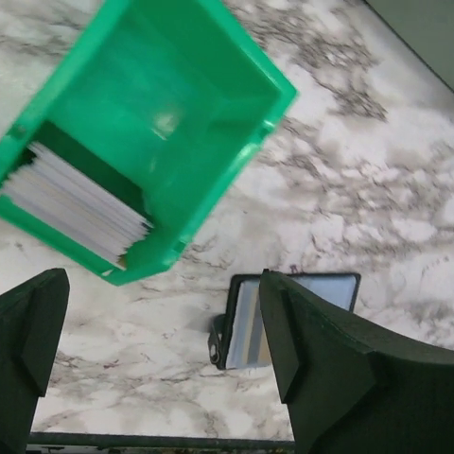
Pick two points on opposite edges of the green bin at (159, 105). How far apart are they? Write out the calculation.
True size ≈ 11.7 cm
Edge pixels: (55, 70), (222, 195)
Size in pixels = sqrt((222 - 55)^2 + (195 - 70)^2) = 209 px
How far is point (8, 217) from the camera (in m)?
0.237
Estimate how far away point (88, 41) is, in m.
0.185
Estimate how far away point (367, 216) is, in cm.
38.8
